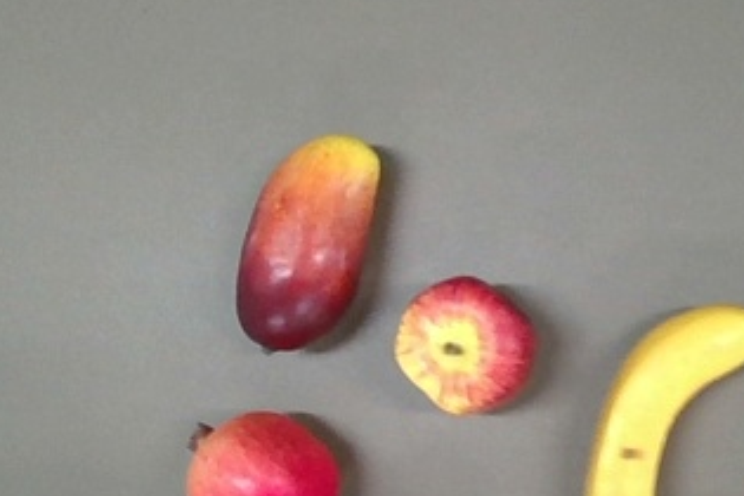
Question: What gripper opening do I need for the apple at (464, 348)?
Answer: 2.7 inches

Question: Let me know the depth of the banana at (705, 343).
Answer: 17.8 inches

Question: Checking: how far is the apple at (464, 348) from my camera right now?
Answer: 17.5 inches

